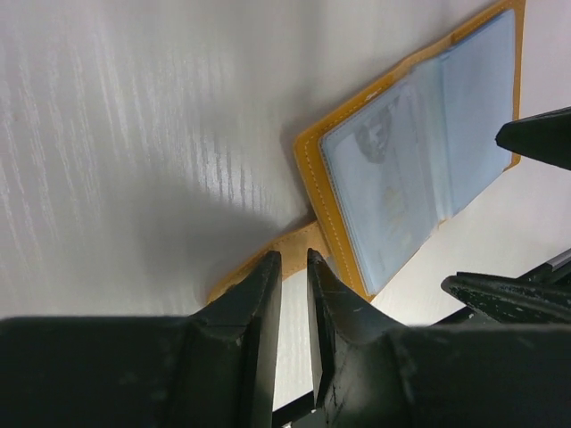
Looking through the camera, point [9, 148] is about 8.9 cm away.
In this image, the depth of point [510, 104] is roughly 20.3 cm.
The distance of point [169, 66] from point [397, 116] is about 9.7 cm.
